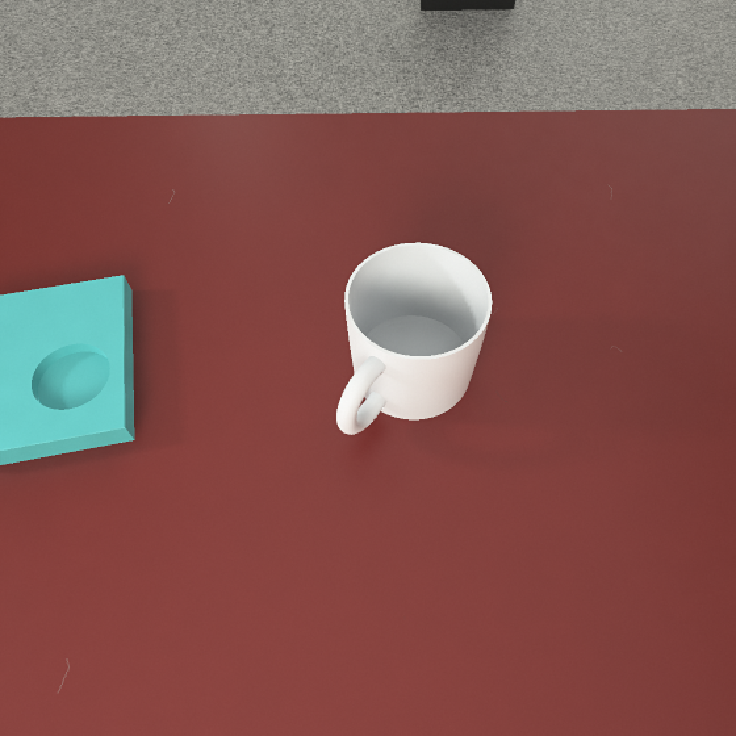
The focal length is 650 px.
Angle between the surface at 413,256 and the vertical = 1 deg
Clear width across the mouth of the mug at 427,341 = 69 millimeters
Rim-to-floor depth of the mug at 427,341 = 59 millimeters
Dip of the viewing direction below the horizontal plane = 58 deg
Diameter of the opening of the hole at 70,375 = 43 millimeters
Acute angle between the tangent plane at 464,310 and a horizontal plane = 88 deg
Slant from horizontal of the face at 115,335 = 0 deg
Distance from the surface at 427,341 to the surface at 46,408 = 212 millimeters
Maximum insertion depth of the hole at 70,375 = 8 millimeters
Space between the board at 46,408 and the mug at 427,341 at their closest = 114 millimeters
